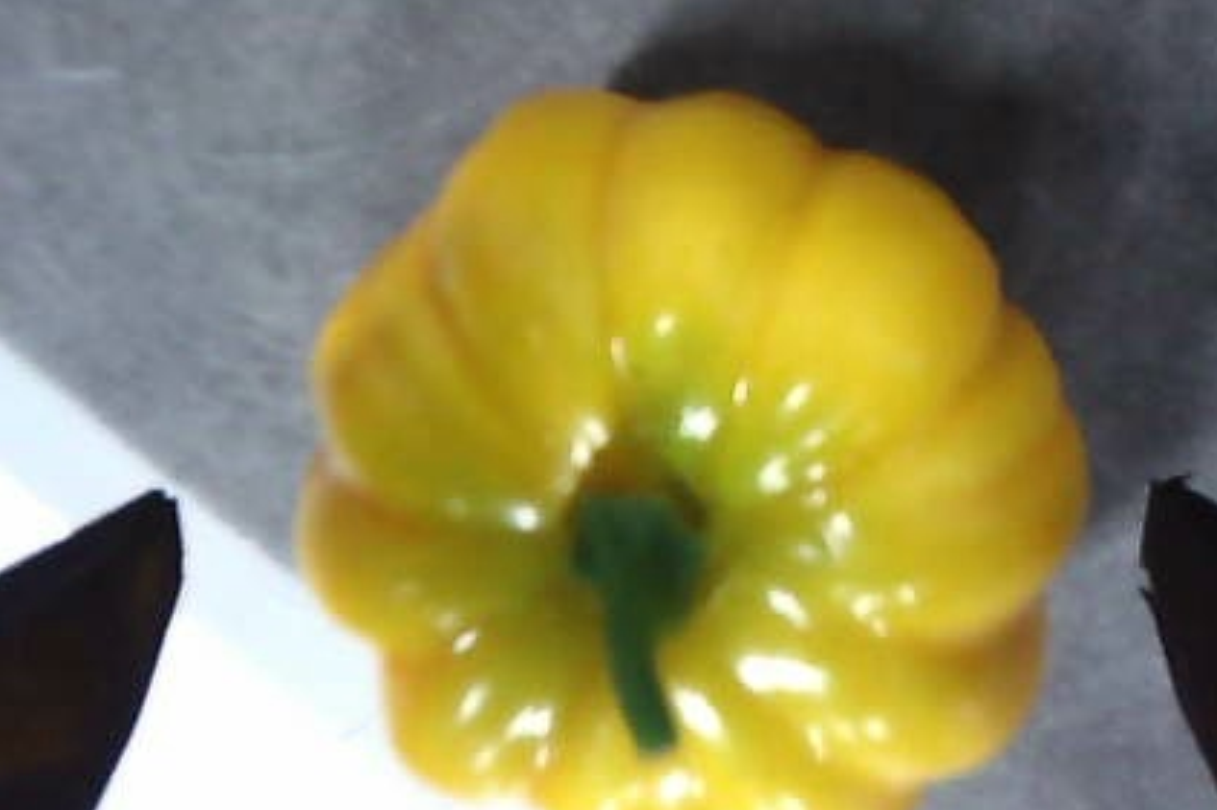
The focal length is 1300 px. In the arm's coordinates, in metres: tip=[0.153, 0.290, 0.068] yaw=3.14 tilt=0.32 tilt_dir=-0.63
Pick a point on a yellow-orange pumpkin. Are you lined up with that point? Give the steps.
Yellow-orange pumpkin: at (699, 485)
Spot straight below the gripper: (670, 530)
Error right in the picture: about 0.004 m
Error up in the picture: about 0.006 m
Picture right, in the arm's axes = (cos(yaw), sin(yaw)) = (cos(3.14), sin(3.14)) = (-1.000, 0.002)
Picture up, in the arm's axes = (-sin(yaw), cos(yaw)) = (-0.002, -1.000)
Move = error right * picture right + error up * picture up = 0.004 * (-1.000, 0.002) + 0.006 * (-0.002, -1.000) = (-0.004, -0.006) m
New position = tip + move = (0.153, 0.290) + (-0.004, -0.006) = (0.149, 0.284) m
Distance to move = sqrt((-0.004)^2 + (-0.006)^2) = 0.007 m
Lined up (within 0.02 m)? 0.007 < 0.02, so yes
